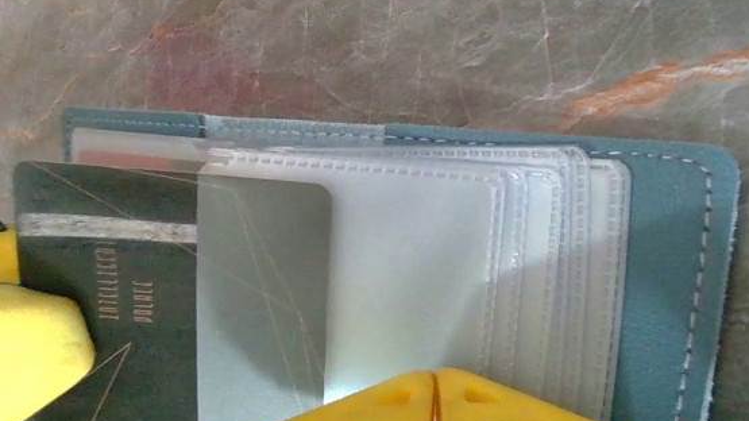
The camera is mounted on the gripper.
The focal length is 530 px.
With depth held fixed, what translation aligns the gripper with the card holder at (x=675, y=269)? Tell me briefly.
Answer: Go 0.034 m right and 0.029 m up.
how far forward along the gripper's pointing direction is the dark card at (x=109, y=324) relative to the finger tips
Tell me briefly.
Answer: The dark card at (x=109, y=324): 0.008 m.
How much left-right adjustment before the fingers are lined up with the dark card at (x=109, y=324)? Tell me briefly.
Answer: 0.061 m left.
